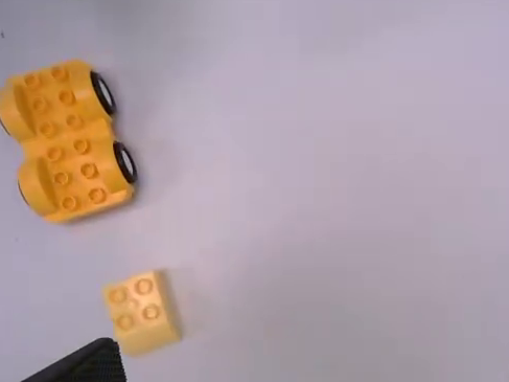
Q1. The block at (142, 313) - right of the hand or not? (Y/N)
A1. N

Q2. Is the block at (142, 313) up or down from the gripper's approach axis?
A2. down

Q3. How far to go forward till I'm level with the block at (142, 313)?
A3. 12.0 cm

